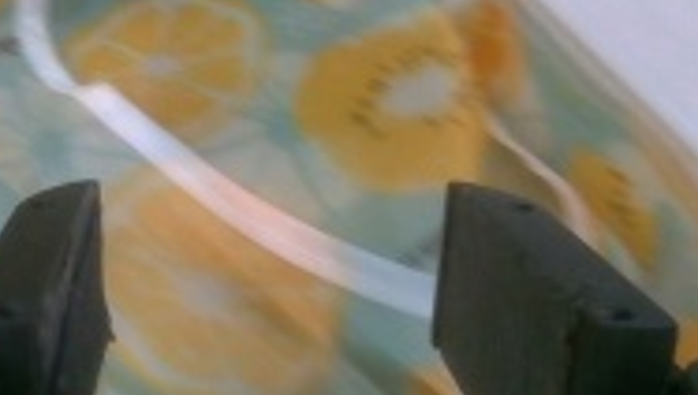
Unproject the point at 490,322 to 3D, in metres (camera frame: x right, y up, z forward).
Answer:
(0.015, -0.013, 0.092)

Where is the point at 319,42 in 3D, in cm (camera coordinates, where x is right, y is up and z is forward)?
(-0.6, 3.1, 16.2)

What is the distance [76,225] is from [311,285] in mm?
55

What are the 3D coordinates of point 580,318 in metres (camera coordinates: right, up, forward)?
(0.019, -0.011, 0.075)

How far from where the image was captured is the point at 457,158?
148mm

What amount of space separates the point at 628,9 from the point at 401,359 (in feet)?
0.50

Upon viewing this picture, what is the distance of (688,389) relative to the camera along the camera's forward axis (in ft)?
0.24

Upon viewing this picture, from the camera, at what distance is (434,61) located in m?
0.16

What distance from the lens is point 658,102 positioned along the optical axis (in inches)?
9.00

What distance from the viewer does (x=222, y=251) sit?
0.14 m

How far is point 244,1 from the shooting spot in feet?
0.55

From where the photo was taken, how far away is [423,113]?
0.511 feet

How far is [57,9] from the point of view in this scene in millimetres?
162

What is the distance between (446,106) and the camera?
0.512 ft
